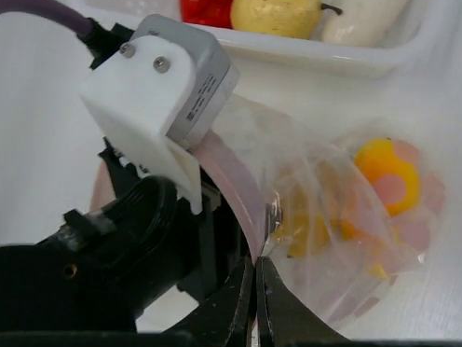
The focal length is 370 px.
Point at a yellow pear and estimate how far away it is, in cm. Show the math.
Pixel: (276, 10)
Edge pixels: (231, 13), (321, 13)
Span in the image = 321 - 231 = 90 px
Physical span ≈ 8.5 cm
Depth = focal length × physical span / span in the image = 370 × 8.5 / 90 = 34.9 cm
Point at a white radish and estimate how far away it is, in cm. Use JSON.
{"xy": [371, 9], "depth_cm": 32.0}
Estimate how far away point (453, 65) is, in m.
0.348
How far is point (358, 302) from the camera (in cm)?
34.1
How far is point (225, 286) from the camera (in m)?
0.109
